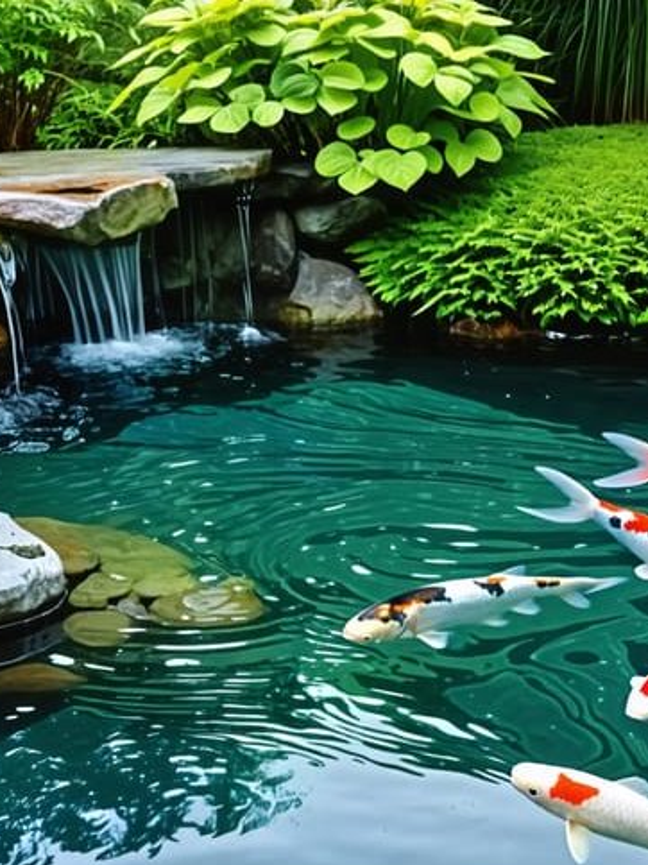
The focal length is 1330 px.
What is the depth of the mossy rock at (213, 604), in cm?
442.2
